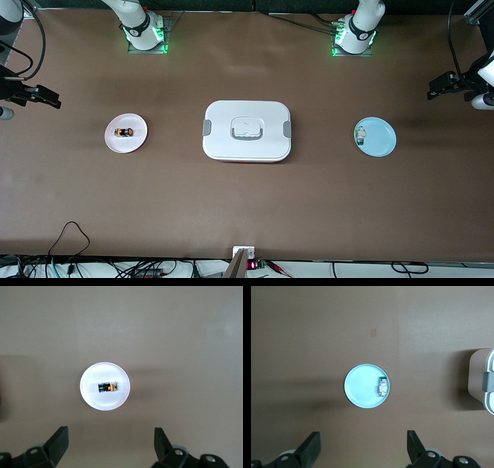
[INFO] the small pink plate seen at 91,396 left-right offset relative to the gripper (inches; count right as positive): -4
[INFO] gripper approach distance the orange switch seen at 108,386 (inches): 14
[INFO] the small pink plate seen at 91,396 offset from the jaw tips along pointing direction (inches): 16
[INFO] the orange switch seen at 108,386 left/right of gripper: left
